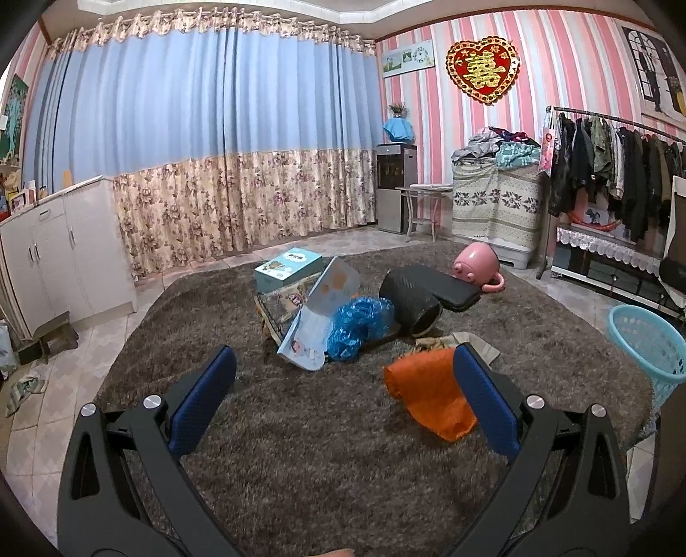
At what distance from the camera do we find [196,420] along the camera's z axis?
0.067m

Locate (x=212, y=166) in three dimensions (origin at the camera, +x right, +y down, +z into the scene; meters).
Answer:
(-1.125, -0.913, 1.962)

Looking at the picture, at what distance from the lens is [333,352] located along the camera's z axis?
28.9 cm

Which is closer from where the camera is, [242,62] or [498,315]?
[498,315]

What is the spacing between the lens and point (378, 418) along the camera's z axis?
21.2cm

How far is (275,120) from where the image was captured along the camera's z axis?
2.177 metres

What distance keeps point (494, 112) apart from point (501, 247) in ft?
4.401

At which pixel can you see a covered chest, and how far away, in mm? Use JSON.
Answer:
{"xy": [497, 205], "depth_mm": 1788}

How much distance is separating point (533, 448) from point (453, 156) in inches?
91.51

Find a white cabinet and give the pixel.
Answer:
(64, 252)

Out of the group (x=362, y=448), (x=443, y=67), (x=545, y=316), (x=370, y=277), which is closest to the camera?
(x=362, y=448)

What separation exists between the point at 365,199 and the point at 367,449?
10.015 feet

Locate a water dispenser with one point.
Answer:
[391, 190]

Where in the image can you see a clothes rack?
[618,158]

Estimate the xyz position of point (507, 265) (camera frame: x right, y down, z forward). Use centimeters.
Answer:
(133.0, -5.5, 184.6)

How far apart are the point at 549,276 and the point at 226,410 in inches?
88.41

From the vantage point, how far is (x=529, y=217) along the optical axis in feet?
5.302

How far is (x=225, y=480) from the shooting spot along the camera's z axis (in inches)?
5.87

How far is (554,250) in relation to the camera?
165.5 centimetres

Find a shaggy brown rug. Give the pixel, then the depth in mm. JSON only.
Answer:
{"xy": [300, 428], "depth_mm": 206}

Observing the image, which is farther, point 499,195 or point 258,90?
point 258,90

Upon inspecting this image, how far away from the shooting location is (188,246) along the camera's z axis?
6.659 ft

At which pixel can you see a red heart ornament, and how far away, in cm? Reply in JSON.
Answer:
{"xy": [482, 70], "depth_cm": 175.1}
